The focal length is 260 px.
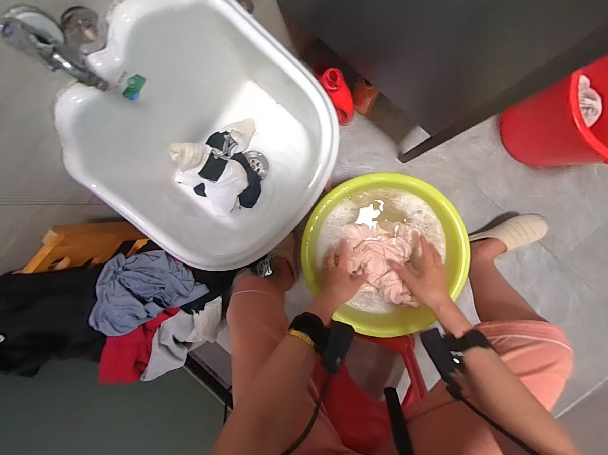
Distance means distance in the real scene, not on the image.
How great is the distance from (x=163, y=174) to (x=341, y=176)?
21.23 inches

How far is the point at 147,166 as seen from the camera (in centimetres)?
57.8

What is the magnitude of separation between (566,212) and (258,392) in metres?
1.029

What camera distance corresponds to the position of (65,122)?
0.390 meters

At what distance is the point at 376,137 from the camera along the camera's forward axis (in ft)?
2.813

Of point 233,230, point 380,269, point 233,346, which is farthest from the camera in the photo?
point 233,230

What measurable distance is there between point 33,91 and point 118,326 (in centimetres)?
45.6

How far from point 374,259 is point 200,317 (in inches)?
18.75

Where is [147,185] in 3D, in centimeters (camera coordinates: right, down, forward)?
(-35.7, -9.6, 59.2)

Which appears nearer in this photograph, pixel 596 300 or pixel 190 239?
pixel 190 239

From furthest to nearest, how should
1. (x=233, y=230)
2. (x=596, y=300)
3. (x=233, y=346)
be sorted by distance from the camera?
(x=596, y=300) → (x=233, y=230) → (x=233, y=346)

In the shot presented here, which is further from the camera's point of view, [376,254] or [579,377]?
[579,377]

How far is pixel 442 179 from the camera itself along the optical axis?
852 millimetres

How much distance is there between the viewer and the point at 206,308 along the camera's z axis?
26.95 inches

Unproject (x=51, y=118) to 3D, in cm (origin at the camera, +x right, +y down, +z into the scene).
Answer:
(-38.7, -16.7, 39.7)

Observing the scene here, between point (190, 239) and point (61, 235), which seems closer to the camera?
point (61, 235)

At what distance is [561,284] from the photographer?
32.66 inches

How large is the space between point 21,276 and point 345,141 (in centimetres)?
84.9

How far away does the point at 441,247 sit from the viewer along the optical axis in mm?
581

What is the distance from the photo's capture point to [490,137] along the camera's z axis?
2.703ft

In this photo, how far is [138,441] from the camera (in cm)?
70.5

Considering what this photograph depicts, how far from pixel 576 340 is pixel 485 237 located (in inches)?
18.45

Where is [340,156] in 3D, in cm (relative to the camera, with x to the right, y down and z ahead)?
(12.4, -23.8, 87.2)
